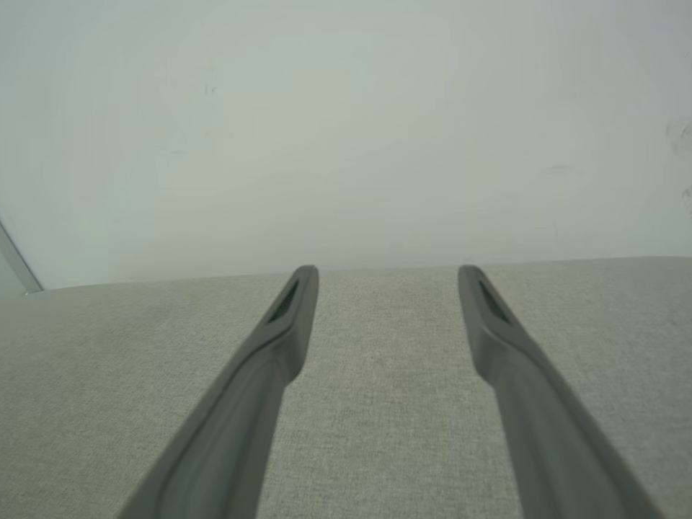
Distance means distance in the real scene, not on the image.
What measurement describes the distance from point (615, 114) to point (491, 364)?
574mm

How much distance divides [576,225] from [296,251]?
50.3 cm

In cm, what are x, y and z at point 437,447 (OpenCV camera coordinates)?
(5.7, 11.7, 21.4)

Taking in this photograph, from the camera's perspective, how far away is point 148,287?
0.546m

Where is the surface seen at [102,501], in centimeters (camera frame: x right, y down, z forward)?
(-15.3, 15.2, 23.1)

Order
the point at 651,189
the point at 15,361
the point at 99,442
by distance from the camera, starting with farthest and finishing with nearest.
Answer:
the point at 651,189
the point at 15,361
the point at 99,442

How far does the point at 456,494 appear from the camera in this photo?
0.189 m

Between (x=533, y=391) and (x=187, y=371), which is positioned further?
(x=187, y=371)

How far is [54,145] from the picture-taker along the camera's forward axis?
73.4 centimetres

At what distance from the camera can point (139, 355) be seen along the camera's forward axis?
36.5 cm

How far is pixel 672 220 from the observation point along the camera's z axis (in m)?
0.504

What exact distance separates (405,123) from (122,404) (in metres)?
0.494

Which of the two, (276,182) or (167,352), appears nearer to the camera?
(167,352)

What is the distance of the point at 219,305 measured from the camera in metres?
0.437

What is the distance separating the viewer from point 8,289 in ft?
2.953

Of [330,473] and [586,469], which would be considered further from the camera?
[330,473]

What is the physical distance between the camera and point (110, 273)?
87.2cm

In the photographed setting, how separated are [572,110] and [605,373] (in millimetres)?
409

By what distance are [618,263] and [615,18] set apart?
0.327 m

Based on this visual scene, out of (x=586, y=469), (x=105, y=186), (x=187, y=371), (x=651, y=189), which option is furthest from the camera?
(x=105, y=186)

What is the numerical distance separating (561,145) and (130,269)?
90.6 cm

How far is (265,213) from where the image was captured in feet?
2.234

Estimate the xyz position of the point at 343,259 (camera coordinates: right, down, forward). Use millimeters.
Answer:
(-4, -2, 687)
